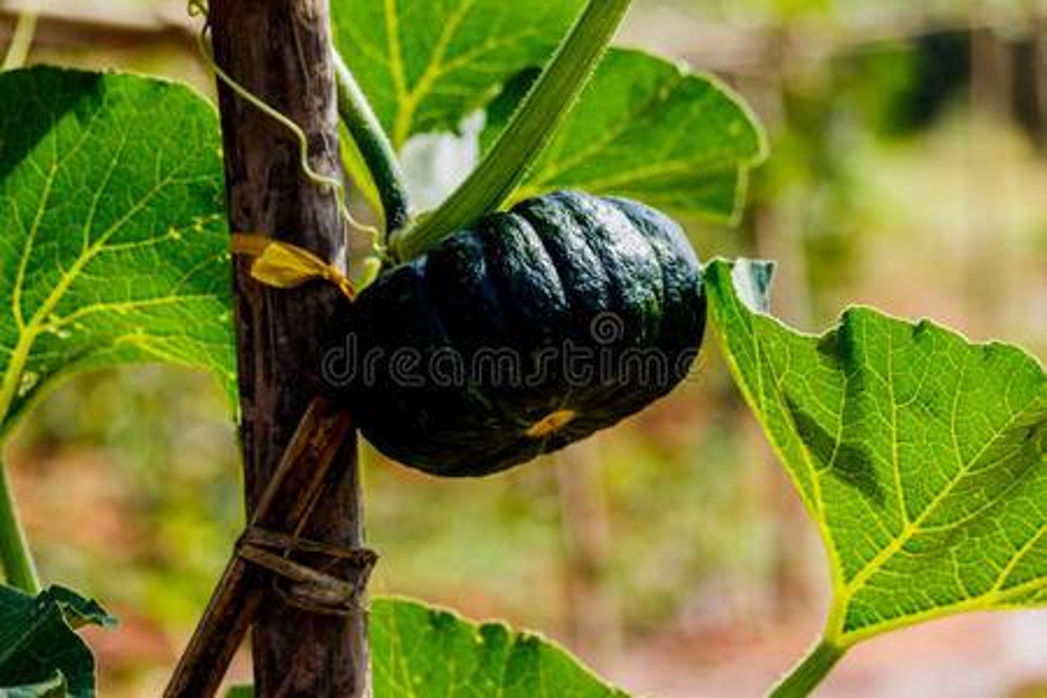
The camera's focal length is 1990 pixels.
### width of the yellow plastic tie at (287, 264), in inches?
0.7 inches

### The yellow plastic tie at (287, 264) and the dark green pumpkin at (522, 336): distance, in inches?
3.7 inches

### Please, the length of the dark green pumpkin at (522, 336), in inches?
5.8 inches

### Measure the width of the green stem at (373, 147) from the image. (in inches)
0.4 inches

